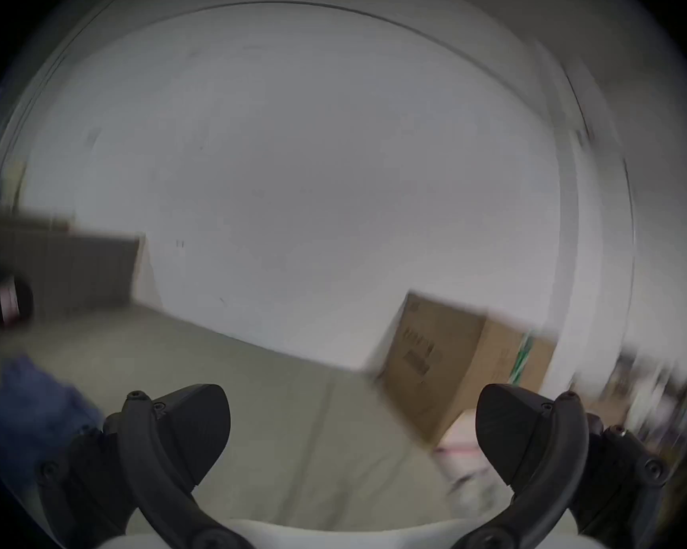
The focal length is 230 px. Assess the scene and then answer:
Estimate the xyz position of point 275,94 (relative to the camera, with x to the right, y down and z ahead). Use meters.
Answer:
(-0.407, -1.066, 1.023)

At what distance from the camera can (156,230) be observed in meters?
0.96

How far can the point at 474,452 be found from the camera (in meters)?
0.57

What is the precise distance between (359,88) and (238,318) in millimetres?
1504

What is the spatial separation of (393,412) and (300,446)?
0.48 metres

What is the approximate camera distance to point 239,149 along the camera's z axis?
101.4 centimetres

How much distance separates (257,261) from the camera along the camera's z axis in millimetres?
1052

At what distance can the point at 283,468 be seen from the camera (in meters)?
0.38

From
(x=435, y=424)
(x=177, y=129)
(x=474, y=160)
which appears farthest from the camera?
(x=474, y=160)

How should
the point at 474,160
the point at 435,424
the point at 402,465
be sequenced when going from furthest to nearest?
1. the point at 474,160
2. the point at 435,424
3. the point at 402,465

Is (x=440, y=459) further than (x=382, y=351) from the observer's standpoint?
No

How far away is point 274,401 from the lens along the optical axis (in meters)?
0.66

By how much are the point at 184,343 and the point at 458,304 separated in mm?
1428

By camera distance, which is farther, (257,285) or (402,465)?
(257,285)

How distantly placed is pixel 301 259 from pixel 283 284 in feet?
0.50

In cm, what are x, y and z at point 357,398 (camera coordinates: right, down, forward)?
(5.9, 53.3, 87.6)

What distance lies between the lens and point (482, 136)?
120.6cm

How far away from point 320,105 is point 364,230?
0.79 m

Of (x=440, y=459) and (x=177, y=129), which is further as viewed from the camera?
(x=177, y=129)

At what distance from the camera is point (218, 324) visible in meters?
1.03

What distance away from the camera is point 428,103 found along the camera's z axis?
3.741 ft

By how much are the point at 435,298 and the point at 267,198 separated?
104.1 centimetres

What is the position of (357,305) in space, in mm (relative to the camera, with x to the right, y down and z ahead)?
(72, 154, 1130)
